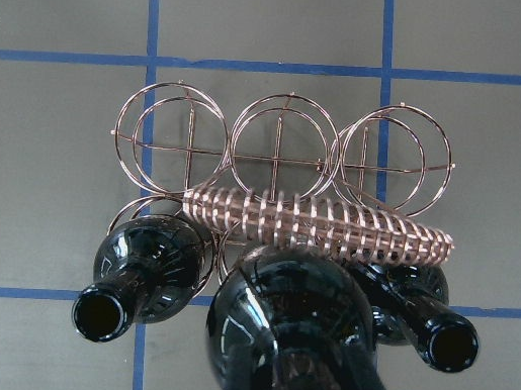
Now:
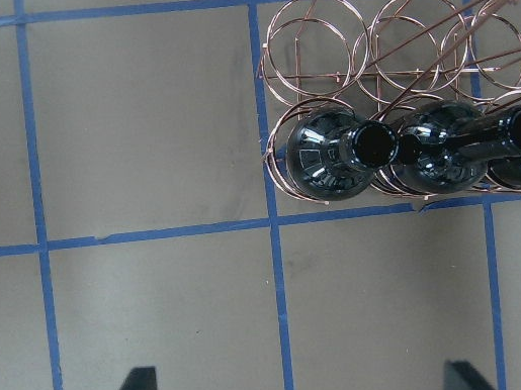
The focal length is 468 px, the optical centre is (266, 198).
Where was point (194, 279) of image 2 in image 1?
[50, 345]
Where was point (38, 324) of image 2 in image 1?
out of view
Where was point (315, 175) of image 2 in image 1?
hidden
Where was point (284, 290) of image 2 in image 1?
[143, 371]
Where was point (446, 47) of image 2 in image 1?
[355, 140]
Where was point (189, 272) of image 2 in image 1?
[46, 337]
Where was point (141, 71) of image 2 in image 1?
[25, 121]
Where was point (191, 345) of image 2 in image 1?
out of view
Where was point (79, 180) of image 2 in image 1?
out of view
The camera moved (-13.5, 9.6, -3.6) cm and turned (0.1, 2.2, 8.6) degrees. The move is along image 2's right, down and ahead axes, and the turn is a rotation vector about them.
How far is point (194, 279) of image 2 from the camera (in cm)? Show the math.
Match in image 1: (50, 345)
Lens distortion: small
With the camera's turn undone = (50, 345) rotated by (-0.1, -2.2, -8.6) degrees = (53, 381)
Shift in x = 53 - 194 = -141 px
Pixels from centre = 53 - 266 = -213 px
Depth = (focal length * move right - pixels from centre * move ahead) / shift = (468 * (-13.5) - (-213) * (-3.6)) / (-141) = (-6318 - 766.8) / (-141) = -7084.8 / (-141) = 50.2 cm
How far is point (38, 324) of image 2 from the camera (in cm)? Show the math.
Match in image 1: out of view, so can't triangulate
Estimated depth ~ 49.2 cm
